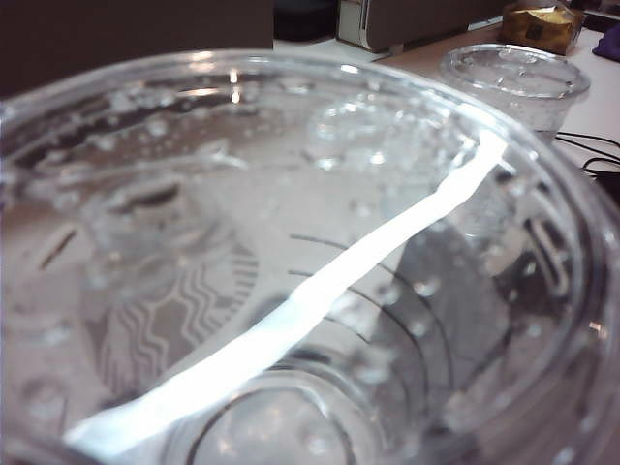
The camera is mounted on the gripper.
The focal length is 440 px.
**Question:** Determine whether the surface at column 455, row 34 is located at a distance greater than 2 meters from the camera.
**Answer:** No.

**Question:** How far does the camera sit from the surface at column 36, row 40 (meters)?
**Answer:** Approx. 0.377 meters.

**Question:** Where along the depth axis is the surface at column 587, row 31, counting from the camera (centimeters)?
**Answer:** Approx. 107.1 centimeters.

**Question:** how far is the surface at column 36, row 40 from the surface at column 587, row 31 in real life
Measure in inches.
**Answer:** Approx. 46.5 inches.

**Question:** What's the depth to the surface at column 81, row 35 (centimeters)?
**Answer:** Approx. 40.2 centimeters.

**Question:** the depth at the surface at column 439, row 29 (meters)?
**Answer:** Approx. 0.837 meters.

